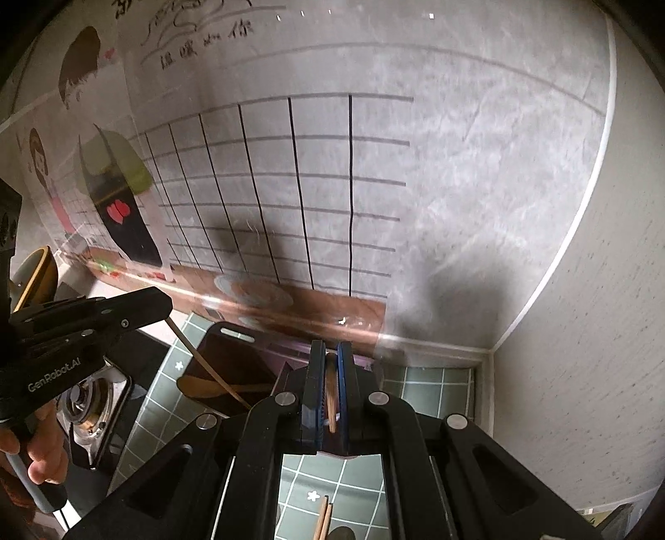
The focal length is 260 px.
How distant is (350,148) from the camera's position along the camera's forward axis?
0.15m

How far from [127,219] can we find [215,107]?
0.25 meters

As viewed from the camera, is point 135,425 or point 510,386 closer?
point 510,386

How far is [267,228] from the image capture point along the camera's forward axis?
0.749 feet

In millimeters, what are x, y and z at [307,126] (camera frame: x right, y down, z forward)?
(-16, -105, 150)

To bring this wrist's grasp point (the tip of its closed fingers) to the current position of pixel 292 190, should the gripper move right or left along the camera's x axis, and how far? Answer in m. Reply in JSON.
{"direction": "left", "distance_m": 0.032}

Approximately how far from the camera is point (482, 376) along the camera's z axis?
257mm

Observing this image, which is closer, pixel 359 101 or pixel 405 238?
pixel 359 101

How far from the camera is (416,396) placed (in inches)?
11.29

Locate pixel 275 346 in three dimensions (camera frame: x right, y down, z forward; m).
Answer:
(-0.056, 0.064, 0.244)

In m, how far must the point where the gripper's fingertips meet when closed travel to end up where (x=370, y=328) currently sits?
0.17

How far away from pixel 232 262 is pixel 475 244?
250mm

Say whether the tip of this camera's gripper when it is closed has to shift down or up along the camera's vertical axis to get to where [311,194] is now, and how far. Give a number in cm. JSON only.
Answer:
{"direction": "up", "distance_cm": 10.4}

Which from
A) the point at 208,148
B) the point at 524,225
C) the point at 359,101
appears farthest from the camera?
the point at 208,148

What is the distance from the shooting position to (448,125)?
0.407 ft

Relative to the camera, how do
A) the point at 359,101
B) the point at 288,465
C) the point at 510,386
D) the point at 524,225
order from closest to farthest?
the point at 359,101 < the point at 524,225 < the point at 510,386 < the point at 288,465

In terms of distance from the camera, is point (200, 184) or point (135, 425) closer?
point (200, 184)

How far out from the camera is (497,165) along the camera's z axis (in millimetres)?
130

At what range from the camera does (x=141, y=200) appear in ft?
0.80

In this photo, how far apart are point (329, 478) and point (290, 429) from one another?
243 mm

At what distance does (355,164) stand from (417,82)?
7.2cm

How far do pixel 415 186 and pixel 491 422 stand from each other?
25.6 cm

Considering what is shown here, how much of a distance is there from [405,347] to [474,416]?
127 millimetres

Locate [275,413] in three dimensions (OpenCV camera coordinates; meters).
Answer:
(-0.018, 0.042, 0.072)

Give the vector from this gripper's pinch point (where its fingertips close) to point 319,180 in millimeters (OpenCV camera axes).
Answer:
(-10, -112, 51)

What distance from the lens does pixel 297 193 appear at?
0.19 metres

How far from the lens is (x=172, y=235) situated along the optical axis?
0.904 feet
